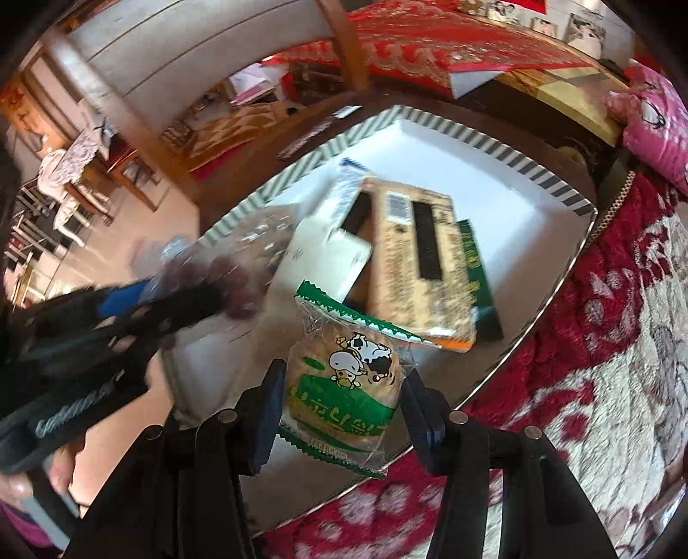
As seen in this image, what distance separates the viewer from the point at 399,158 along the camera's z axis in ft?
0.76

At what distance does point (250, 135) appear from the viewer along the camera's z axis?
62.3 cm

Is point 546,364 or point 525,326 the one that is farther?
point 546,364

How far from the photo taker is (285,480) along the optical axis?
138 mm

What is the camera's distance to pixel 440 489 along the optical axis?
0.434 ft

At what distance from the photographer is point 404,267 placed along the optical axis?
133mm

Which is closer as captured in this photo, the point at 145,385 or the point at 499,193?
the point at 145,385

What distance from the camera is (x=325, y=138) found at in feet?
0.94

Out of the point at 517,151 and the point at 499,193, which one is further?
the point at 499,193

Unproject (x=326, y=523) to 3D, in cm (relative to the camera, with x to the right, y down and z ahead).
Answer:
(-1.0, 16.6, 14.0)

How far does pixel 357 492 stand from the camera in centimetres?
14.9

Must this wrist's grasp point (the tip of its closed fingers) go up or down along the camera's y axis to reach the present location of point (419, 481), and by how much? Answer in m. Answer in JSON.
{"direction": "down", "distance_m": 0.089}

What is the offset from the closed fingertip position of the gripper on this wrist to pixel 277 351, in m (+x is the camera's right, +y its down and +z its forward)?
(-0.037, -0.005, 0.019)

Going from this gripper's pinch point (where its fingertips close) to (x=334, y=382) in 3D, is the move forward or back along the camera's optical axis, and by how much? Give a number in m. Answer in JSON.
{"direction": "back", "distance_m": 0.035}

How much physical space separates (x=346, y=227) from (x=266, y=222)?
0.226 ft

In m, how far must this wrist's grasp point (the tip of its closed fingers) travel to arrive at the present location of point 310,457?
0.07

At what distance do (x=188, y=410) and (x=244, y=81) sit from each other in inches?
77.16

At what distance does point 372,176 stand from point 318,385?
0.525ft

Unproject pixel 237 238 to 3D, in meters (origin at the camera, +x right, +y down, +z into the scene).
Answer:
(-0.084, -0.047, 0.200)

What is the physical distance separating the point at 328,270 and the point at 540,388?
16.9 centimetres

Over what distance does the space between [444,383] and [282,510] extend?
0.435 feet

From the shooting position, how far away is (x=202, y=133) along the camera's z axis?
0.73 meters

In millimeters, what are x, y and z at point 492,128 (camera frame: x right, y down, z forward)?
(180, -200, 227)

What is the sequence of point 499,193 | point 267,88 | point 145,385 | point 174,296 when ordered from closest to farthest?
point 145,385 < point 174,296 < point 499,193 < point 267,88

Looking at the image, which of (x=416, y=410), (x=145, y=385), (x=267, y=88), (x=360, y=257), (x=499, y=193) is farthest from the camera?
(x=267, y=88)

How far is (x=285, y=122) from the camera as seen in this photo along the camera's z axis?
0.34m

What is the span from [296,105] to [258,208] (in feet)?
4.72
